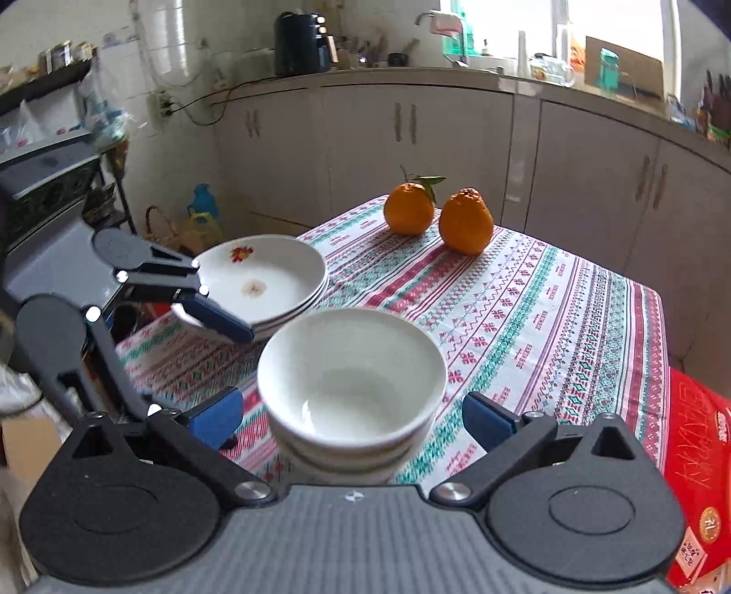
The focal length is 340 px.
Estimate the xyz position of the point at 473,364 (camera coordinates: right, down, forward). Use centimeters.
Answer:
(11.4, 4.8, 31.2)

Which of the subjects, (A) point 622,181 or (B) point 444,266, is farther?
(A) point 622,181

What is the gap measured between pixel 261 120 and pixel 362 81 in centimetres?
62.9

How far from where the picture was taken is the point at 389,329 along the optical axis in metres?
0.232

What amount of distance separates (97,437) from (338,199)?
146.4cm

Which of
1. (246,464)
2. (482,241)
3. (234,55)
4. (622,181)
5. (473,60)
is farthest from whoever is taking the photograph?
(234,55)

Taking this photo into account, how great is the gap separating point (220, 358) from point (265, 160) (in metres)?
1.503

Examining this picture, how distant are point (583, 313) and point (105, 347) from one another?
0.469 m

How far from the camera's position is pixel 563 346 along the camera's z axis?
1.047 ft

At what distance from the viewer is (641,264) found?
77.6 cm

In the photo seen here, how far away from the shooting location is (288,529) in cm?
4.4

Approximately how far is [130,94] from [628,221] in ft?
7.061

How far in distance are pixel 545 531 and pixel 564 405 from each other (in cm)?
27.9

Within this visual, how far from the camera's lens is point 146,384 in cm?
30.1

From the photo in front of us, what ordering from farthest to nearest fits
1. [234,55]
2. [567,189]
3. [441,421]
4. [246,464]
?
1. [234,55]
2. [567,189]
3. [441,421]
4. [246,464]

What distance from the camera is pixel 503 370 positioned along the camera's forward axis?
30.4cm

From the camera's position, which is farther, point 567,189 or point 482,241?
point 567,189

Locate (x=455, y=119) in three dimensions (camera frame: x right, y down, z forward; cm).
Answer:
(32.6, -62.5, 93.6)

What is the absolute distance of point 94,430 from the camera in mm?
68

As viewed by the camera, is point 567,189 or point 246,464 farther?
point 567,189

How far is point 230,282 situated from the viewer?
0.411 meters

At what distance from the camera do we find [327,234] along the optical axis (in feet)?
1.722

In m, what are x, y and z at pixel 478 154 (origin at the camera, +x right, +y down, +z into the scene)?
(0.399, -0.515, 0.962)
